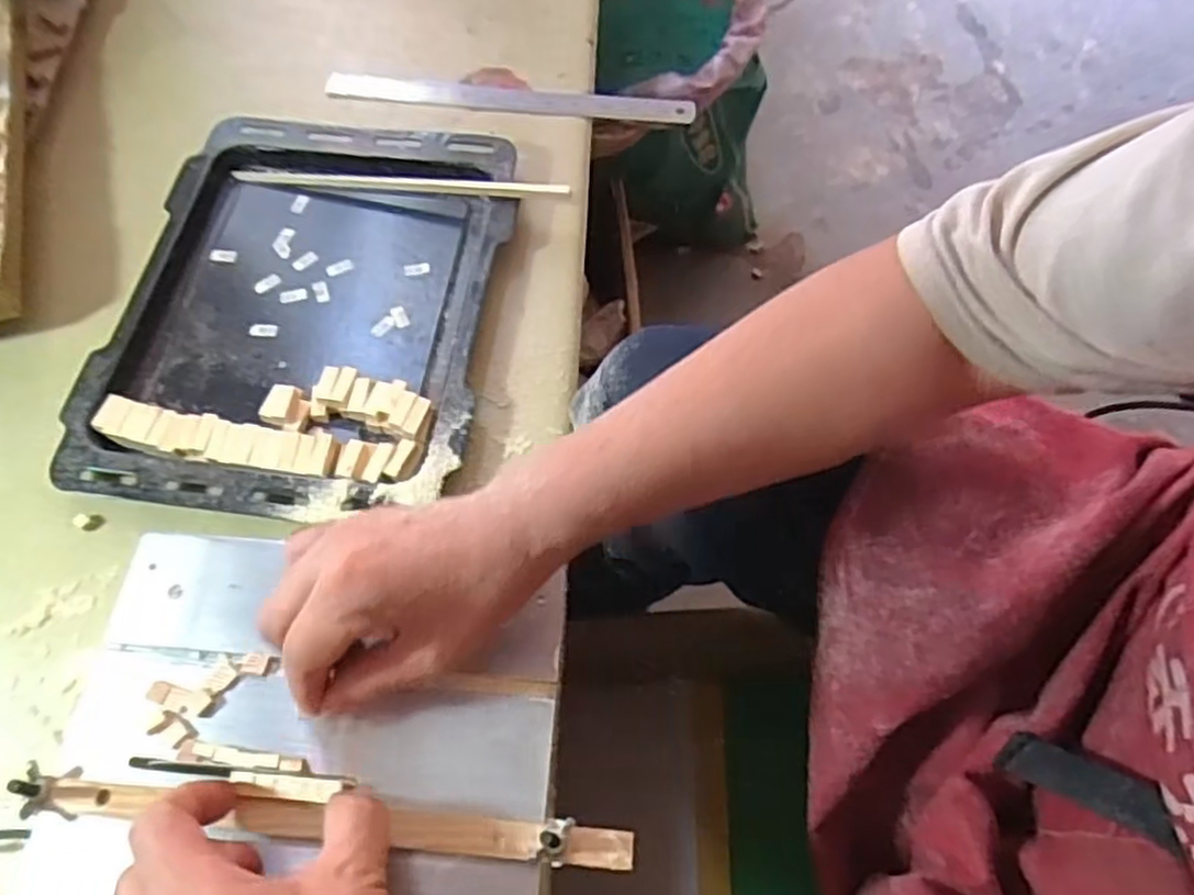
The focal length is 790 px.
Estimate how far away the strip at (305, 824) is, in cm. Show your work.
Edges: (37, 795), (633, 850)
Actual size ≈ 26.0 cm
Size in pixels = sqrt((633 - 37)^2 + (850 - 795)^2) = 599 px
Depth = focal length * actual size / size in pixels = 790 * 26.0 / 599 = 34.3 cm
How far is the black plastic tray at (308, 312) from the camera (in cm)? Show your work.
Edges: (64, 405), (474, 405)
Actual size ≈ 30.7 cm
Size in pixels = 474 - 64 = 410 px
Depth = focal length * actual size / size in pixels = 790 * 30.7 / 410 = 59.2 cm
